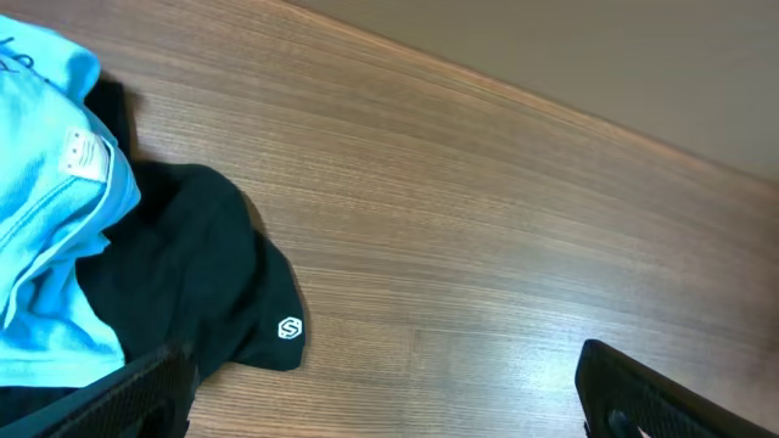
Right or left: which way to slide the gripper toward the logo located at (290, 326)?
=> left
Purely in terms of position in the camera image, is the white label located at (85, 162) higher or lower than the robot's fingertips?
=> higher
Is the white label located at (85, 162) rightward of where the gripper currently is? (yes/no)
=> no
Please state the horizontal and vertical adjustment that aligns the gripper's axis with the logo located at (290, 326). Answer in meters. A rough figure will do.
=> left: 0.08, down: 0.14
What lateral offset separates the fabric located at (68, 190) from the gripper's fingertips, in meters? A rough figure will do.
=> left: 0.18
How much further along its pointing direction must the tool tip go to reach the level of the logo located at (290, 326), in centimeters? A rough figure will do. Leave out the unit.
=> 17
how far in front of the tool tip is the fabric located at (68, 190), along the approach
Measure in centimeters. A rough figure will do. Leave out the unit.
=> 14
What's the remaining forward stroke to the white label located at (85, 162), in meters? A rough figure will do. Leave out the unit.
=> 0.14
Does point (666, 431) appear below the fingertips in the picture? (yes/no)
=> yes
